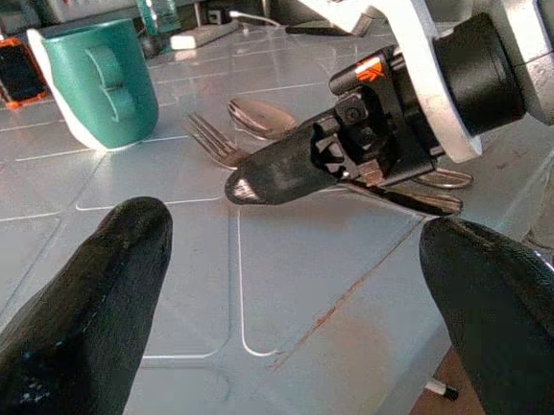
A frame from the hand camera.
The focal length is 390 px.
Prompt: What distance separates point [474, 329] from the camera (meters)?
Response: 0.079m

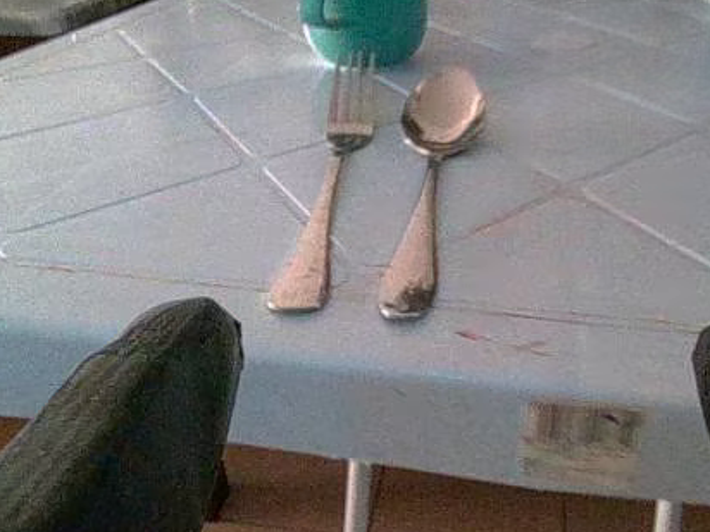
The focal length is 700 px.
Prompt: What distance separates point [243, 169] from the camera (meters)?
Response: 0.305m

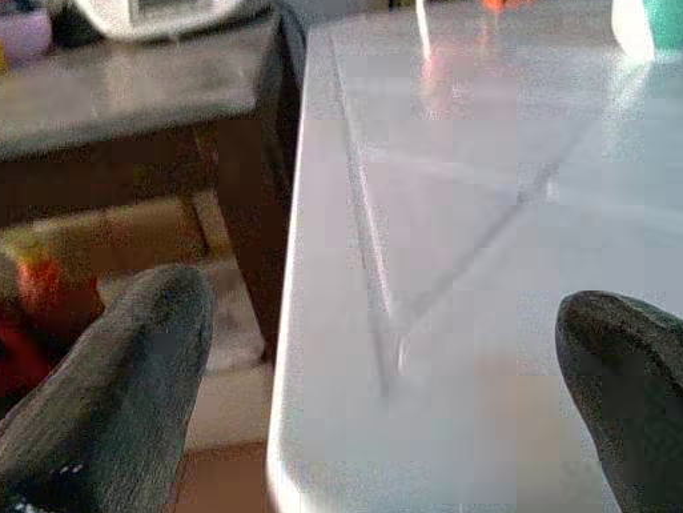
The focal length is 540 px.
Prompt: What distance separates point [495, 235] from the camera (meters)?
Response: 0.172m

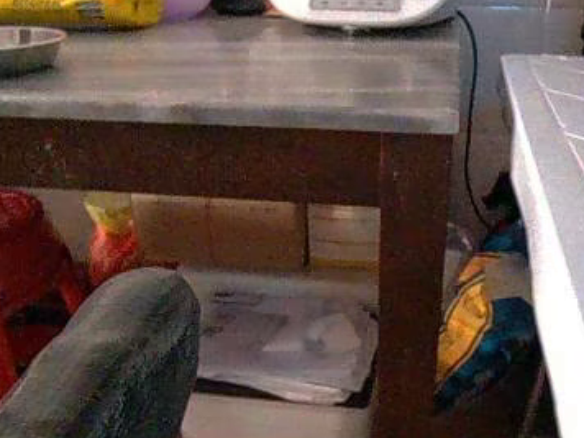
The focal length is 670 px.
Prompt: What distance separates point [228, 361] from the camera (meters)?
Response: 0.974m

